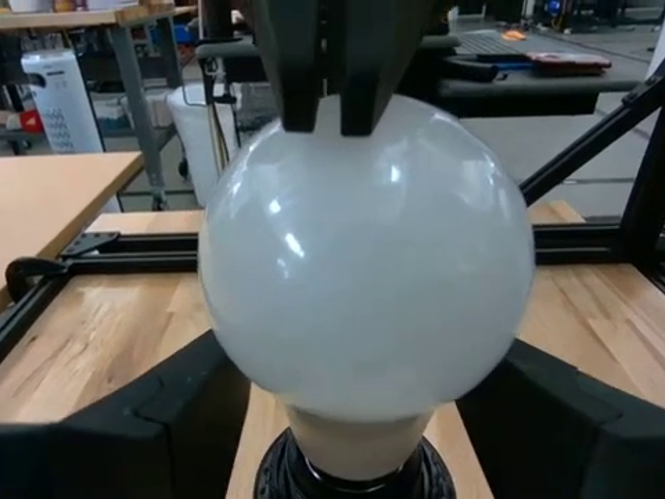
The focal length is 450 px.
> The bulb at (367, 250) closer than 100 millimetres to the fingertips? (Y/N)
Y.
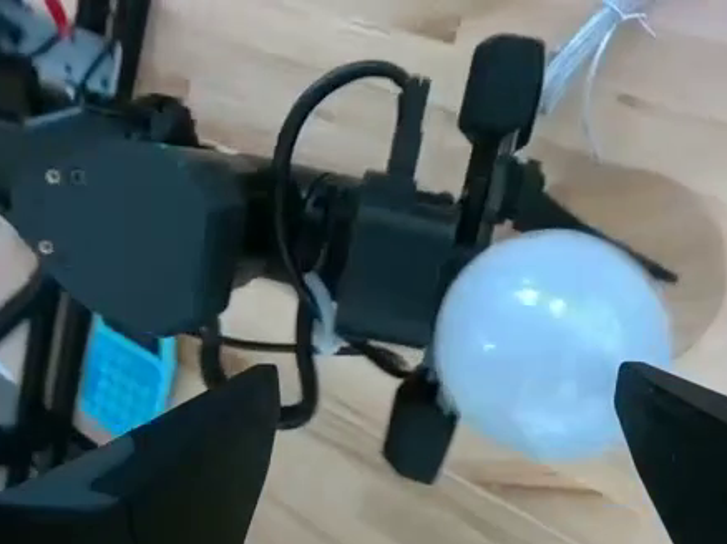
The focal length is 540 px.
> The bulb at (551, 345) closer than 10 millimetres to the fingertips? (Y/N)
N.
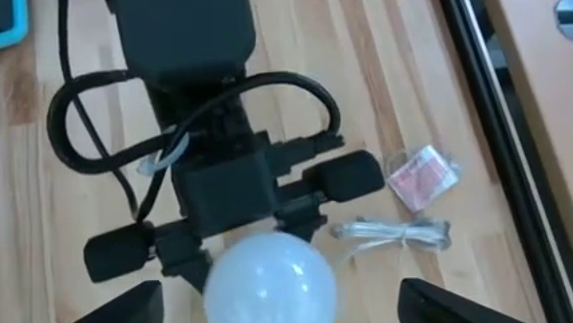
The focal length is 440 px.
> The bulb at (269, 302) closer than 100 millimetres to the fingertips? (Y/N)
Y.
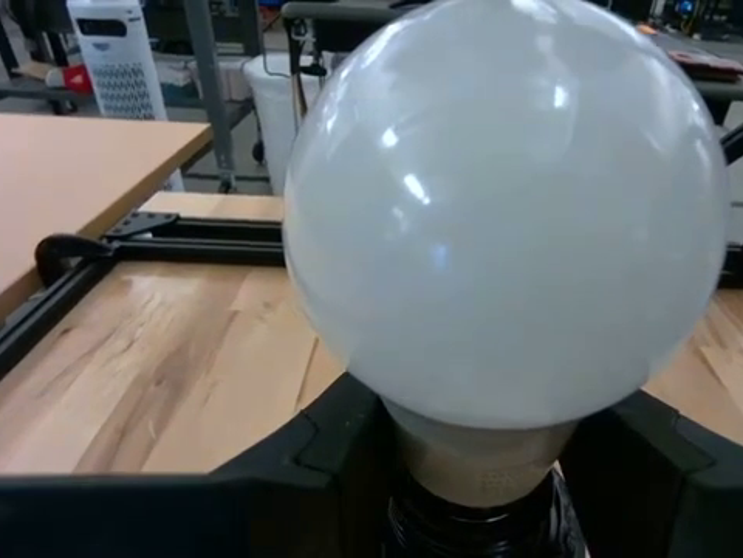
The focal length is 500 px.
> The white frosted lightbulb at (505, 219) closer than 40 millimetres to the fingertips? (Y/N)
N.
